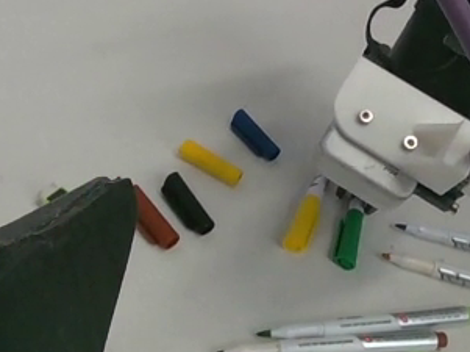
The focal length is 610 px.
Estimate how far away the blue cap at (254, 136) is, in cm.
42.4
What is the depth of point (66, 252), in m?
0.110
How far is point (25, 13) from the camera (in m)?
0.440
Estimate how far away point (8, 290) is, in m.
0.090
